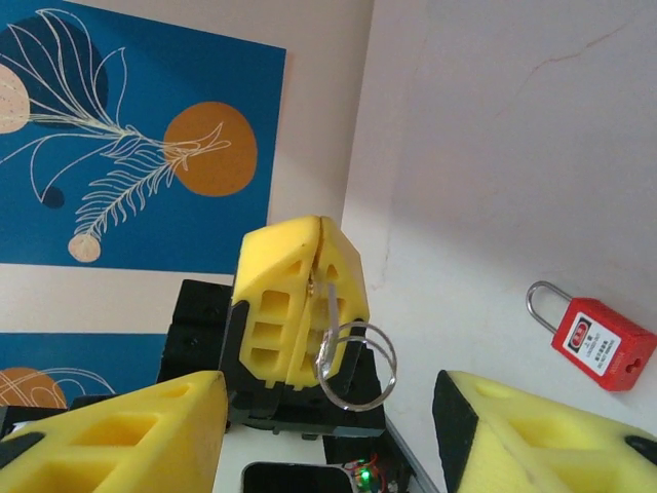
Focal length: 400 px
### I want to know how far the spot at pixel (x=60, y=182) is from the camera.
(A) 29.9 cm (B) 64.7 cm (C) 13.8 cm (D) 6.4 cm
B

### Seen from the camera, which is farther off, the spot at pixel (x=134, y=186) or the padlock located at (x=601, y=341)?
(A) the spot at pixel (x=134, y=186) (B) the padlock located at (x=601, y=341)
A

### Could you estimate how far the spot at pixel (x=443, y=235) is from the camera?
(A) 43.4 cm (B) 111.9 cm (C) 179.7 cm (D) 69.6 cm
A

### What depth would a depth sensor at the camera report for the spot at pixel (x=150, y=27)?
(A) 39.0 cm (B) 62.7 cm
B

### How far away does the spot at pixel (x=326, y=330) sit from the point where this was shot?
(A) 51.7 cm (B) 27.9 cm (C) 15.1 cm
C

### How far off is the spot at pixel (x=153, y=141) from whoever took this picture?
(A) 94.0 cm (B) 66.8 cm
B

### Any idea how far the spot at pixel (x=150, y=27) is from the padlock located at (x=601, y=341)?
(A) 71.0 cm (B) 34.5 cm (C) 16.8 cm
A

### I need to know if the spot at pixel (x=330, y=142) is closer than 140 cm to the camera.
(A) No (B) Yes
B

